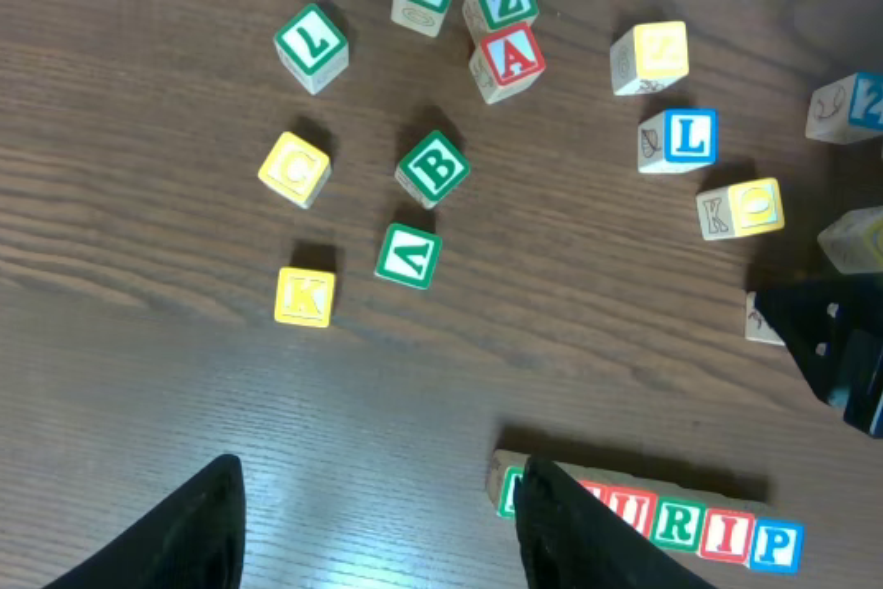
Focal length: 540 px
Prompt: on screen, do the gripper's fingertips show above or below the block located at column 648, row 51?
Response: below

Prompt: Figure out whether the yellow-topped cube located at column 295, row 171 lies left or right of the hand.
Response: left

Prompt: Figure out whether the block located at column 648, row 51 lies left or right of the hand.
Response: right

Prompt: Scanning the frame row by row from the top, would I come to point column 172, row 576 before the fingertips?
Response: no

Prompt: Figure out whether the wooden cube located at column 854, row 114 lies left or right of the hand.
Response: right

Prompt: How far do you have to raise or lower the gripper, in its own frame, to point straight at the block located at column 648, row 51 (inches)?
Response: 2.5 inches up

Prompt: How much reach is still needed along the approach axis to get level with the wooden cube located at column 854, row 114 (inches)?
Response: approx. 9.7 inches

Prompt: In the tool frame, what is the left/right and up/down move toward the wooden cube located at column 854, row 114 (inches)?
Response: 10.7 inches to the right, 1.3 inches up

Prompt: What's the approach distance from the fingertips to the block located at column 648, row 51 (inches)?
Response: approx. 10.1 inches

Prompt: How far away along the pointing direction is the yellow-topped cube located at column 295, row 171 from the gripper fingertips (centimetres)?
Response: approx. 22.1 centimetres

